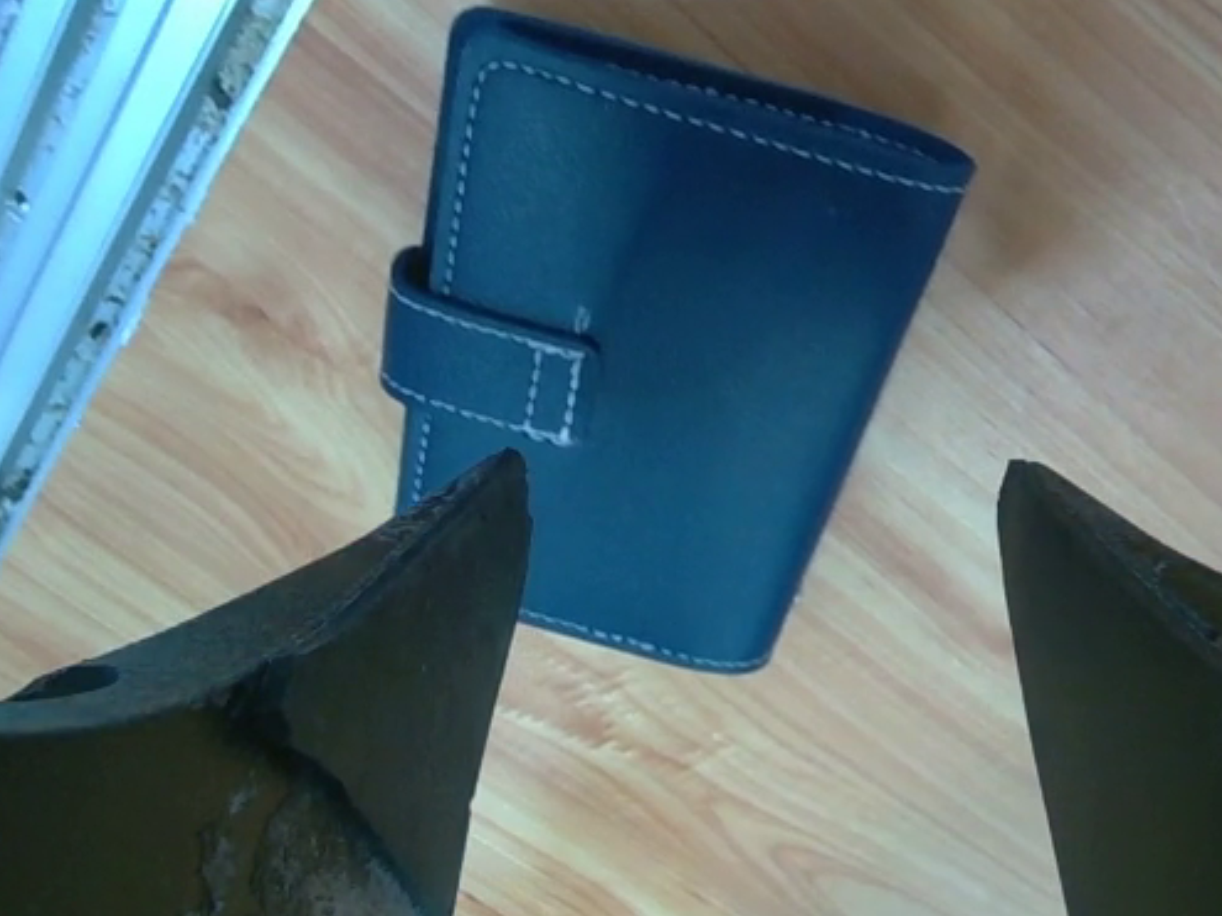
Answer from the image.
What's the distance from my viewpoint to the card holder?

about 15.9 cm

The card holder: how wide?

about 7.7 cm

